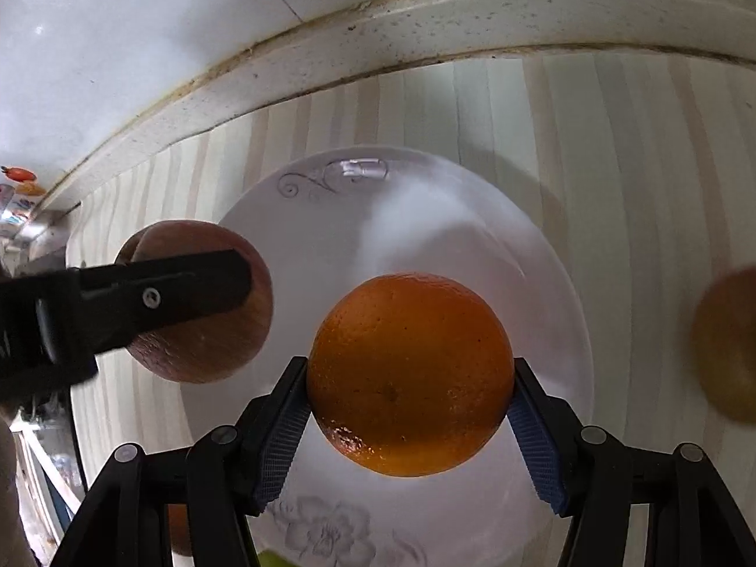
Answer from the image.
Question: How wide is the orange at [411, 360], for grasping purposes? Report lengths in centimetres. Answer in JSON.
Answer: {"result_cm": 5.5}

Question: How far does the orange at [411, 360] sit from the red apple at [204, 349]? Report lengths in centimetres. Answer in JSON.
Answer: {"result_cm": 6.6}

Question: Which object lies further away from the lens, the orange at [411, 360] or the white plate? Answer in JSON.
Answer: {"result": "white plate"}

